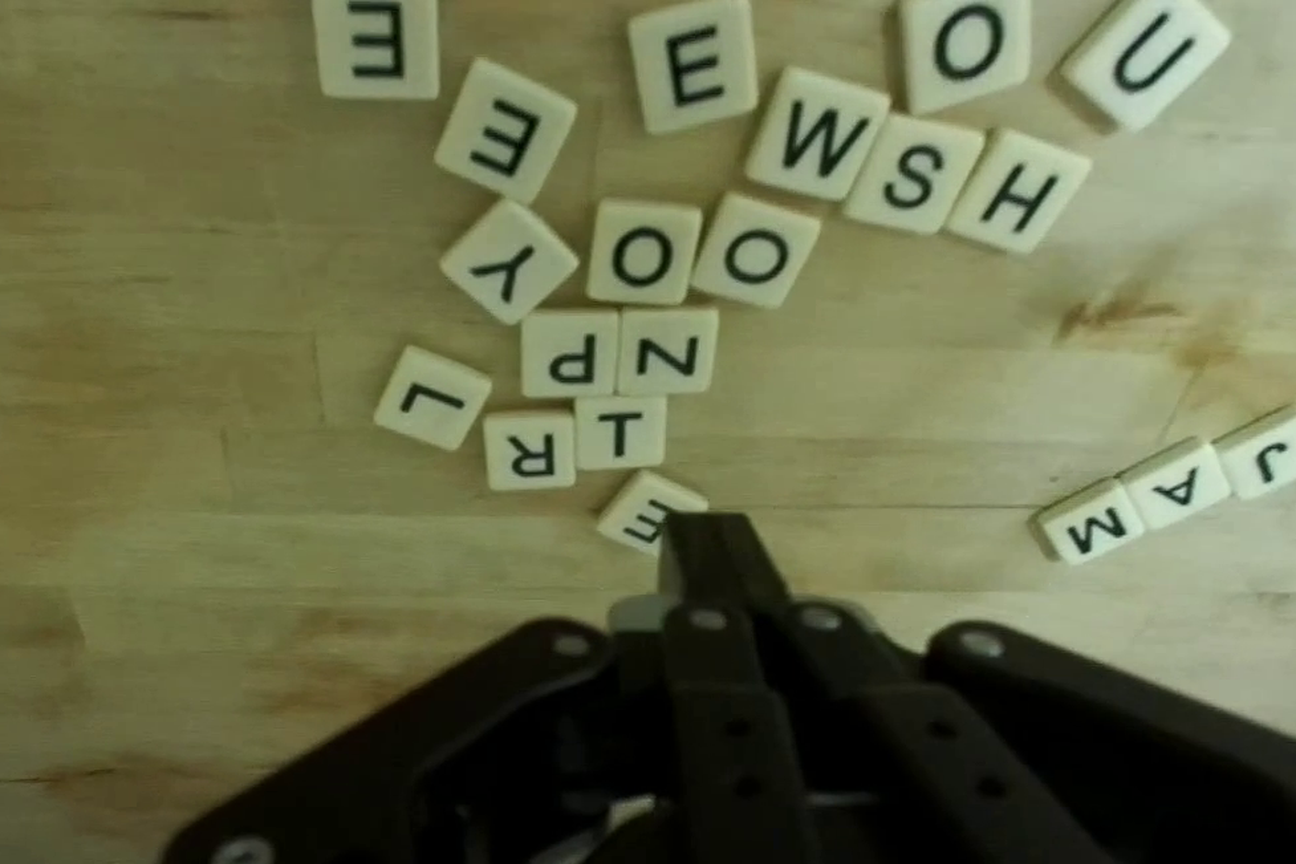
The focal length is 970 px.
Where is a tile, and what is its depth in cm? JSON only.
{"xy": [510, 121], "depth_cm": 15.9}
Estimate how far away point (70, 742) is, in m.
0.265
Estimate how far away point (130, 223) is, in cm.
17.2
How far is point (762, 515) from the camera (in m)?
0.222
